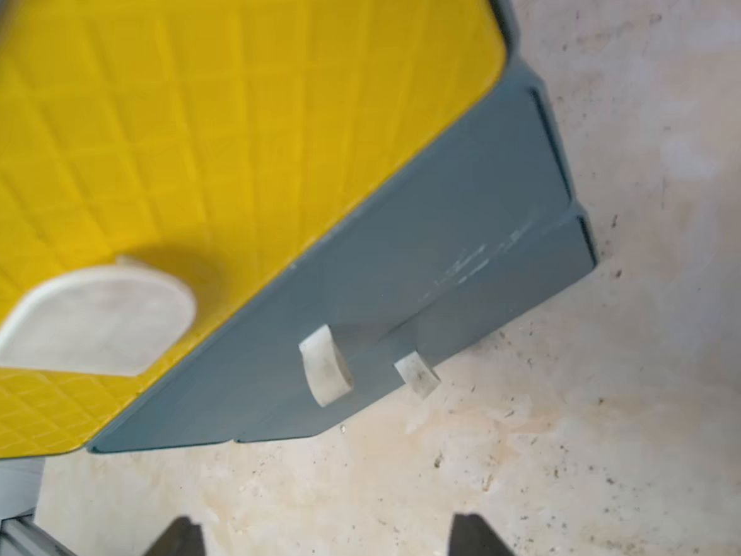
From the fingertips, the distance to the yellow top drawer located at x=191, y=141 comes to 0.080 meters.
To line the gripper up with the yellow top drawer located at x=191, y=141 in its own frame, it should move 0.027 meters left and 0.075 meters up.
